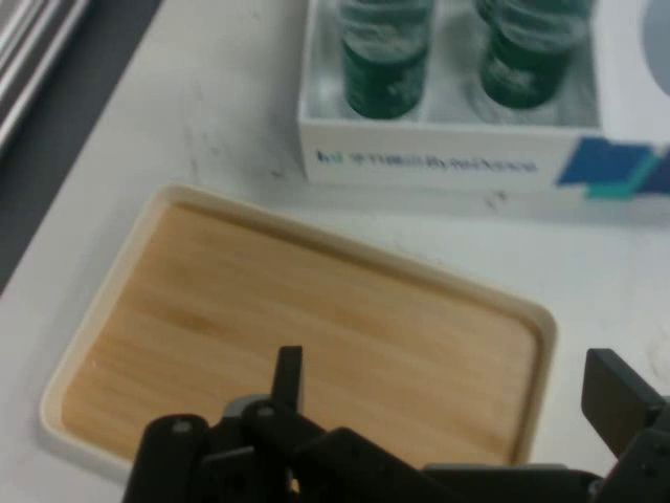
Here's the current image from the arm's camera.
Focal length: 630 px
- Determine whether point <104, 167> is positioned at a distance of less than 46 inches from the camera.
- Yes.
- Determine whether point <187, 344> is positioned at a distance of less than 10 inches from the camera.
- No.
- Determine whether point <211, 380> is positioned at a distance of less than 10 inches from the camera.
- No.
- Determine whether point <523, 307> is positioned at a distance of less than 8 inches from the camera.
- No.
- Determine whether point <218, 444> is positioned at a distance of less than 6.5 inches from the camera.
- Yes.
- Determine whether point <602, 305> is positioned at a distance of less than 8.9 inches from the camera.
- No.
